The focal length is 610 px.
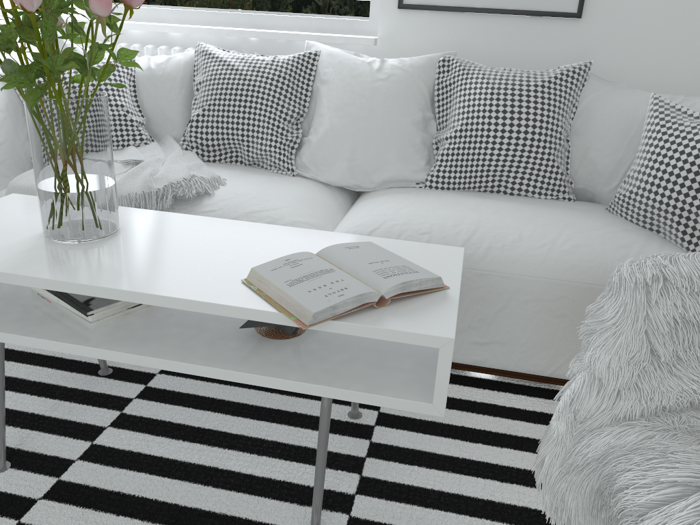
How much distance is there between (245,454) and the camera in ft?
4.84

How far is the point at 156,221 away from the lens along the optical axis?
1.49 meters

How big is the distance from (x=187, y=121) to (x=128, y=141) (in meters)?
0.25

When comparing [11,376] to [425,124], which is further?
[425,124]

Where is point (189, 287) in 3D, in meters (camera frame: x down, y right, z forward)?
(0.05, -0.30, 1.15)

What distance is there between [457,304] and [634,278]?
31 centimetres

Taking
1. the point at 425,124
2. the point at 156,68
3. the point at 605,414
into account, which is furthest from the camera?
the point at 156,68

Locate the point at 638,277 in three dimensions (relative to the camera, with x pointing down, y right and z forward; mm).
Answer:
(23, 453, 951)

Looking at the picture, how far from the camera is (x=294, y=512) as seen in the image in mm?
1317

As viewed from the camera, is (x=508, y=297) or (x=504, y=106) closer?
(x=508, y=297)

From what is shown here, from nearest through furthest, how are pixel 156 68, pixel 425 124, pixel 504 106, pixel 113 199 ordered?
pixel 113 199, pixel 504 106, pixel 425 124, pixel 156 68

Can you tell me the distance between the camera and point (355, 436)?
156cm

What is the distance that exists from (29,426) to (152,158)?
0.93 meters

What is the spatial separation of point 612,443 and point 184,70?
2088 mm

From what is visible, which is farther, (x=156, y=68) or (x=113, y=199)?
(x=156, y=68)

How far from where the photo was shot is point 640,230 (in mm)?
1829

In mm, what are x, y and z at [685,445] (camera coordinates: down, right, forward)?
(255, 469, 846)

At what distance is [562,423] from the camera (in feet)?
3.18

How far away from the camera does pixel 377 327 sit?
3.42ft

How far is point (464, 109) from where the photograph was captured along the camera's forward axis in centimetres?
208

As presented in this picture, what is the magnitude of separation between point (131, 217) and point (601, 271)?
1.24 meters

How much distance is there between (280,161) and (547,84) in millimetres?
958

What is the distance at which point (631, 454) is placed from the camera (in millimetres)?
853
